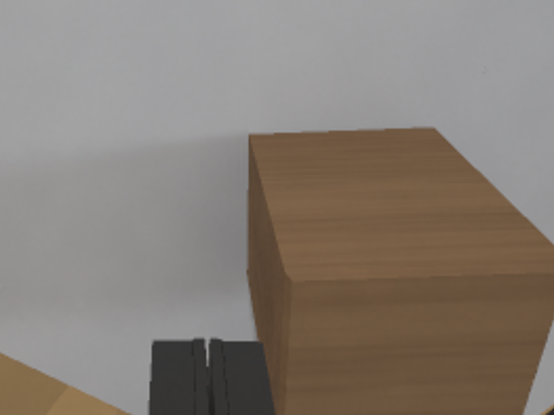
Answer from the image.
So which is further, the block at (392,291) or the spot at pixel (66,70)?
The spot at pixel (66,70) lies farther out.

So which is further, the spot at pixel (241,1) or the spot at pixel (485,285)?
The spot at pixel (241,1) lies farther out.

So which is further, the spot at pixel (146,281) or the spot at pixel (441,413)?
The spot at pixel (146,281) lies farther out.

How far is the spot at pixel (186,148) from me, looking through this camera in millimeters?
About 213mm from the camera.

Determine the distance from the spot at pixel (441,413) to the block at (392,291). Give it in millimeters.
About 42mm, straight-line.

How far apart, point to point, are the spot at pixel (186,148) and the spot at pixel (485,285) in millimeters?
Just about 111mm.

